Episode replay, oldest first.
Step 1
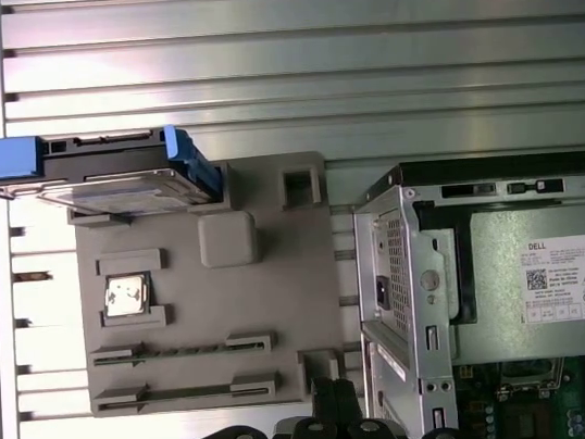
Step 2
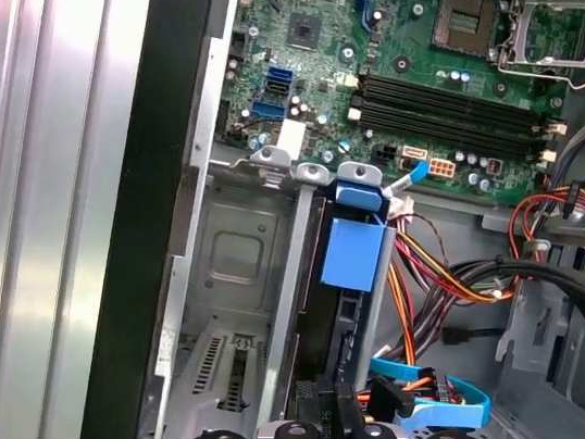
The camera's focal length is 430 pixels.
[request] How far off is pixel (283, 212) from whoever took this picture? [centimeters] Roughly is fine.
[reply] 32 cm.
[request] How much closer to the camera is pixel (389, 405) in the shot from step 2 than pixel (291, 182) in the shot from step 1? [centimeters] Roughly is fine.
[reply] 21 cm.
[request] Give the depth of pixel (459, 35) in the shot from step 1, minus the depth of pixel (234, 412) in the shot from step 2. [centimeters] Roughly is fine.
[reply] 19 cm.
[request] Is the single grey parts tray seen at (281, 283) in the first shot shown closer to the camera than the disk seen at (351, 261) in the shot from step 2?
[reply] No.
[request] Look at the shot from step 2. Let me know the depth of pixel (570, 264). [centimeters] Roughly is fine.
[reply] 32 cm.
